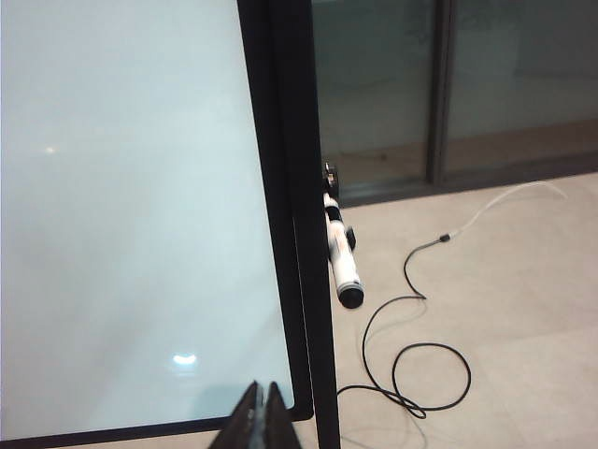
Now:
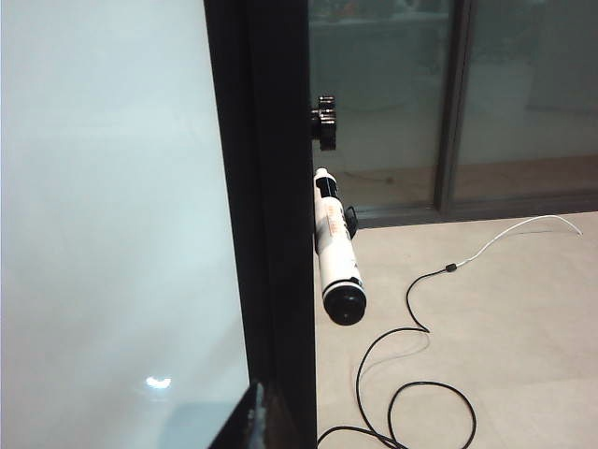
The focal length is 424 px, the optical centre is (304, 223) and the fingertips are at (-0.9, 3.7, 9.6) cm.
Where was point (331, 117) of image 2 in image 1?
[334, 178]
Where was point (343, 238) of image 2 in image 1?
[348, 253]
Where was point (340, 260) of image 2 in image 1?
[346, 269]
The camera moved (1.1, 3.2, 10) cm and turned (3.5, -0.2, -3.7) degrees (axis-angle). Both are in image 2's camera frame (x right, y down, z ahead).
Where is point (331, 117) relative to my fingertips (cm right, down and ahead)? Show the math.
Same point in image 1: (334, 178)
Lens distortion: small
Without the rotation = (334, 178) rotated by (-3.5, 0.2, 3.7) degrees = (337, 206)
Parallax in y = 206 - 117 = 89 px
Pixels from centre = 206 - 223 = -17 px
Depth = (focal length * move down - pixels from centre * move ahead) / parallax = (424 * 3.2 - (-17) * 10) / 89 = (1356.8 - (-170)) / 89 = 1526.8 / 89 = 17.2 cm
Right of the camera = (x - centre x) * depth / focal length = (331 - 304) * 17.2 / 424 = 1.1 cm
Down from the camera = (y - centre y) * depth / focal length = (117 - 223) * 17.2 / 424 = -4.3 cm
From the fingertips = (right, down, depth) - fingertips = (1.1, -4.3, 17.2) - (-0.9, 3.7, 9.6) = (2.0, -8.0, 7.6) cm
Between the fingers? no
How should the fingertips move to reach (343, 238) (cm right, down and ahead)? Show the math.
Same point in image 1: (348, 253)
Lens distortion: small
Without the rotation = (348, 253) rotated by (-3.5, 0.2, 3.7) degrees = (347, 282)
Parallax in y = 282 - 238 = 44 px
Pixels from centre = 282 - 223 = 59 px
Depth = (focal length * move down - pixels from centre * move ahead) / parallax = (424 * 3.2 - 59 * 10) / 44 = (1356.8 - 590) / 44 = 766.8 / 44 = 17.4 cm
Right of the camera = (x - centre x) * depth / focal length = (343 - 304) * 17.4 / 424 = 1.6 cm
Down from the camera = (y - centre y) * depth / focal length = (238 - 223) * 17.4 / 424 = 0.6 cm
From the fingertips = (right, down, depth) - fingertips = (1.6, 0.6, 17.4) - (-0.9, 3.7, 9.6) = (2.5, -3.1, 7.8) cm
Between the fingers? no
